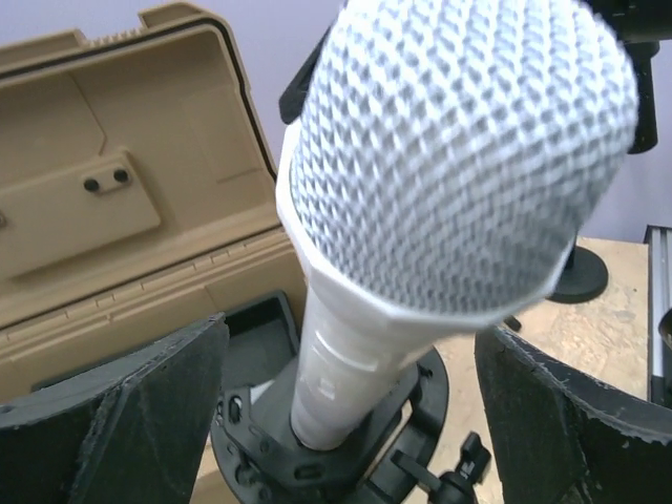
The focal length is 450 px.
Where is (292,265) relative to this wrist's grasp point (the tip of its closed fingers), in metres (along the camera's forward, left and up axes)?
(0.382, 0.055, 0.010)

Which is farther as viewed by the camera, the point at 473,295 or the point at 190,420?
the point at 190,420

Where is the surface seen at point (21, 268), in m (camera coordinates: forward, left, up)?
(0.488, 0.321, -0.017)

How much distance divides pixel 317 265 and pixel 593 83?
0.039m

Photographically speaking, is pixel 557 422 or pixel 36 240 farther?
pixel 36 240

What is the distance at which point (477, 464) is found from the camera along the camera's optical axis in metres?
0.183

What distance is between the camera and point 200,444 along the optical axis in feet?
0.427

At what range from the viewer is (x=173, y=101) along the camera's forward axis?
465 mm

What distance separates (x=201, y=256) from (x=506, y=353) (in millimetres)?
450

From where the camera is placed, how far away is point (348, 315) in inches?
2.72

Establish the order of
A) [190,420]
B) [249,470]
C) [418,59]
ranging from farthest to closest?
[249,470], [190,420], [418,59]

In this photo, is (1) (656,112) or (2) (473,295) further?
(1) (656,112)

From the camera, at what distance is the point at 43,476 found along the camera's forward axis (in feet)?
0.227

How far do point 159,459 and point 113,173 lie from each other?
0.415 meters

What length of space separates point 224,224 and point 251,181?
6.1cm

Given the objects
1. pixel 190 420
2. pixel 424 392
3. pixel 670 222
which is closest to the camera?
pixel 190 420

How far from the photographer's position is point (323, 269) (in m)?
0.062

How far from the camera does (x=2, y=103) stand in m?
0.412

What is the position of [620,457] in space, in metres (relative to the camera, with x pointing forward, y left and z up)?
(0.061, -0.041, -0.030)

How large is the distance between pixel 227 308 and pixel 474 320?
1.629 ft

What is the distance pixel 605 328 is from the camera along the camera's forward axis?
52.9 cm

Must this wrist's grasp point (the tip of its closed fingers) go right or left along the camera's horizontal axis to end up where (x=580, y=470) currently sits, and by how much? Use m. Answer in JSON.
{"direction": "right", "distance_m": 0.037}

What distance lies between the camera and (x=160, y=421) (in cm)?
10.5

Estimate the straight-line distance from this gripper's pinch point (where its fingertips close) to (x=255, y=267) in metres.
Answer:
0.381

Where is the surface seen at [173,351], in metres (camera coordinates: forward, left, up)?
(0.113, 0.039, -0.024)

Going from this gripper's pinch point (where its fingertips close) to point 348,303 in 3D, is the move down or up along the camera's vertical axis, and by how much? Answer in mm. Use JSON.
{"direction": "up", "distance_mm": 18}

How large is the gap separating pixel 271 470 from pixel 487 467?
93mm
